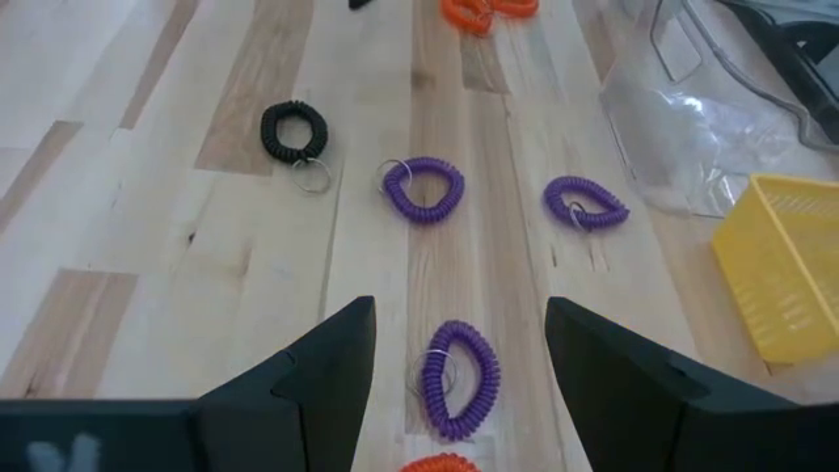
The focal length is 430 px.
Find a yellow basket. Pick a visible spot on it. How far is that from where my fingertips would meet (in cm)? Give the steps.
Where the fingertips would meet: pixel (462, 311), depth ~ 10.9 cm
Yellow basket: pixel (776, 237), depth ~ 23.7 cm
Ahead = object depth - fingertip depth = 23.7 - 10.9 = 12.8 cm
Right of the fingertips ~ 18.9 cm
Down from the fingertips ~ -1.9 cm
Total distance = sqrt(ahead**2 + right**2 + down**2) = sqrt(12.8**2 + 18.9**2 + (-1.9)**2) = 22.9 cm
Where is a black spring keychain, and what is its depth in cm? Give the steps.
Pixel: (286, 155)
Edge pixels: (266, 150), (323, 145)
Apparent size = sqrt((323 - 266)**2 + (150 - 145)**2) = 57 px
True size ~ 3.6 cm
Distance = focal length * true size / apparent size = 430 * 3.6 / 57 = 27.2 cm
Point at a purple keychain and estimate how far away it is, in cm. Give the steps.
Pixel: (455, 428)
Edge pixels: (461, 321), (461, 438)
Apparent size = 438 - 321 = 117 px
True size ~ 5.5 cm
Distance = focal length * true size / apparent size = 430 * 5.5 / 117 = 20.2 cm
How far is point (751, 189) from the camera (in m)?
0.255
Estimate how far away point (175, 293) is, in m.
0.211
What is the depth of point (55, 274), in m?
0.205
